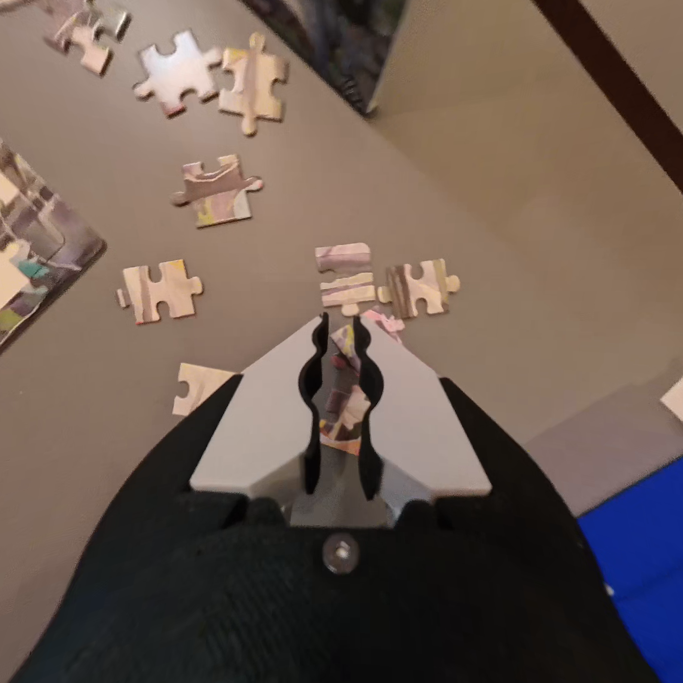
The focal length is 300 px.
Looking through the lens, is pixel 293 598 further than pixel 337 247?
No

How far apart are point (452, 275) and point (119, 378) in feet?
0.670

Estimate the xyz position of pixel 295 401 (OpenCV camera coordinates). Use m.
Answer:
(-0.013, 0.017, 0.085)

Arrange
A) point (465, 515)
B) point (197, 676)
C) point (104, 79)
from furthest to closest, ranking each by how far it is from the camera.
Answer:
1. point (104, 79)
2. point (465, 515)
3. point (197, 676)

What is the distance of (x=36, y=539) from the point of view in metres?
0.181

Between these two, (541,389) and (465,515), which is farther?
(541,389)

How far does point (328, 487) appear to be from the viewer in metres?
0.187

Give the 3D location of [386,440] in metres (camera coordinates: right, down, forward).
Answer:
(0.011, 0.024, 0.074)

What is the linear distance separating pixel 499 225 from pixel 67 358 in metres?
0.262

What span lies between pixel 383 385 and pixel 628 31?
10.01 inches

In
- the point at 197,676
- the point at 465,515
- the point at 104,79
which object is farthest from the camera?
the point at 104,79

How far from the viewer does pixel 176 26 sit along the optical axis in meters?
0.161

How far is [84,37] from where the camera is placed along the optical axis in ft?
0.519

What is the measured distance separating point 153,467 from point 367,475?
0.164 feet

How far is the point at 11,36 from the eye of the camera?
0.515 feet

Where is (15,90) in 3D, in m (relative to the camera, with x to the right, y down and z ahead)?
(-0.170, -0.131, 0.159)

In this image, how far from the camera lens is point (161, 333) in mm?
175

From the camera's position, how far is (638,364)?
189 millimetres

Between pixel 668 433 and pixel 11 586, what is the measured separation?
1.381ft

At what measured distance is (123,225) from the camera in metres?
0.169

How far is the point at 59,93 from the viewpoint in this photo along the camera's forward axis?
0.527 ft

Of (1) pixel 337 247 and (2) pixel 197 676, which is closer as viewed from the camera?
(2) pixel 197 676

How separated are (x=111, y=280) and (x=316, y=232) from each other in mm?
119
